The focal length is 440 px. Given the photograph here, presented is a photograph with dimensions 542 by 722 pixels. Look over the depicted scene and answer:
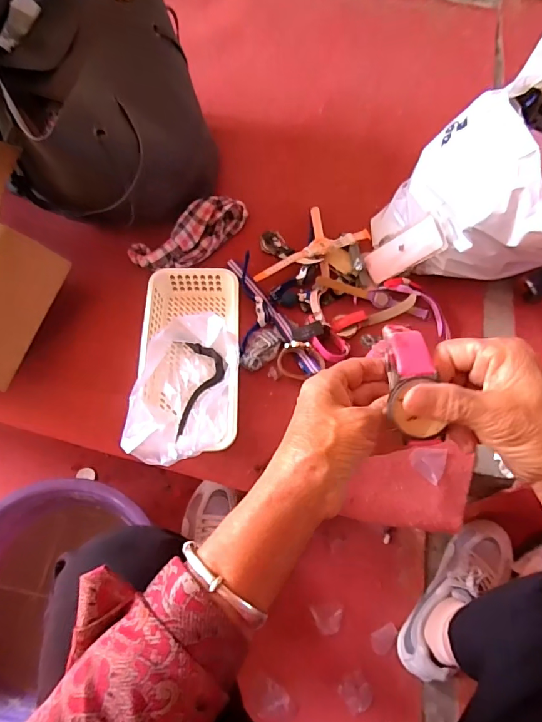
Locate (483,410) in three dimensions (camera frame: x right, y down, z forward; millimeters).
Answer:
(116, 27, 242)

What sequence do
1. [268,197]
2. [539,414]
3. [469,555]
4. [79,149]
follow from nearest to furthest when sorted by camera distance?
1. [539,414]
2. [79,149]
3. [469,555]
4. [268,197]

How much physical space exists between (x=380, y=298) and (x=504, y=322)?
193mm

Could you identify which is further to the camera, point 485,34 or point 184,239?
point 485,34

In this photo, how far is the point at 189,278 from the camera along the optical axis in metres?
0.672

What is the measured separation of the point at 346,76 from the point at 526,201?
2.074 feet

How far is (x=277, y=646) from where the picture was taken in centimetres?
65.9

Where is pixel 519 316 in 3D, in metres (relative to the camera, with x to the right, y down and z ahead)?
(0.385, -0.068, 0.688)

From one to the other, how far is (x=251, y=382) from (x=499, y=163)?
41.8cm

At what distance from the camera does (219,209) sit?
734 millimetres

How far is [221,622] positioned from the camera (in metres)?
0.234

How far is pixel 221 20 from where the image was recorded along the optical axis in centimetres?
106.9

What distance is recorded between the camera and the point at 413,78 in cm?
96.7

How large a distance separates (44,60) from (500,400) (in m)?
0.716

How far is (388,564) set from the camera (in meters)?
0.699

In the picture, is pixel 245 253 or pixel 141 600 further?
pixel 245 253

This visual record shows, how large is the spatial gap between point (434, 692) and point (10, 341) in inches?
29.86

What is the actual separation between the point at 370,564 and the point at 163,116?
2.461 feet

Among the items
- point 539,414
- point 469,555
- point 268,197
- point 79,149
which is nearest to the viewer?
point 539,414

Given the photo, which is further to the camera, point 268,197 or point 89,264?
point 268,197

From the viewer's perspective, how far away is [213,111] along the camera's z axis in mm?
873

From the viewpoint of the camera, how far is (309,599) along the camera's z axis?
687mm

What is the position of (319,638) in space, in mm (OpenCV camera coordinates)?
(73, 416, 664)
